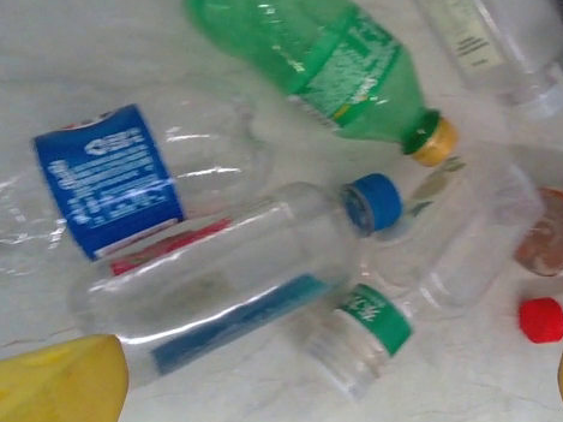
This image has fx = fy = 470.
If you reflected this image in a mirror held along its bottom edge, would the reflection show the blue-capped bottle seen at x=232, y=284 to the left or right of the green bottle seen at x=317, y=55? left
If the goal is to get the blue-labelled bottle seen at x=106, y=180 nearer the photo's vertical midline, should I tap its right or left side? left
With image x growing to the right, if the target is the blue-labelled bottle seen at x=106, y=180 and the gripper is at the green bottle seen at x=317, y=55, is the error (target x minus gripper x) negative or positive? negative
